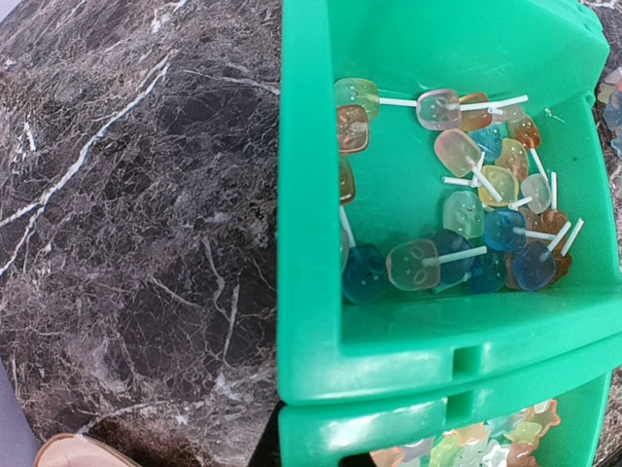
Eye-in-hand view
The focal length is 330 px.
**Estimate the distance between the camera and point (394, 313).**
about 9.2 cm

**Give the depth of point (224, 108) relative to the camera.**
about 19.5 cm

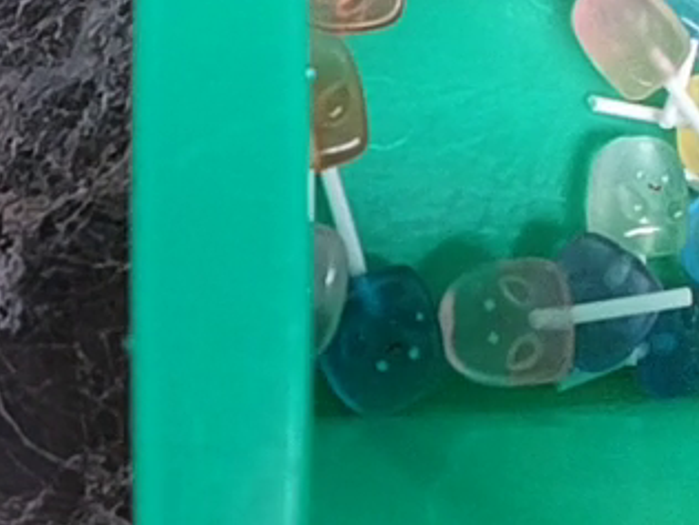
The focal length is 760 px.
**Estimate the distance between the camera and point (339, 58).**
about 11.8 cm

**Give the depth of point (228, 515) relative to the camera.**
about 4.4 cm

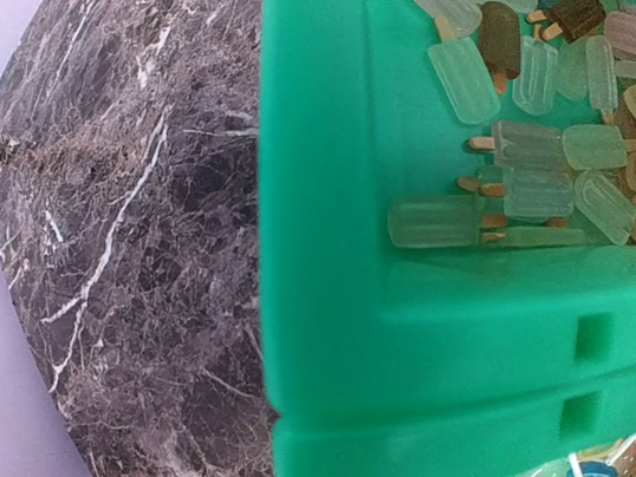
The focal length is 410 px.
**Estimate the distance between the camera and point (608, 465).**
about 10.6 cm

**Give the depth of point (533, 36) relative to the camera.**
about 11.3 cm

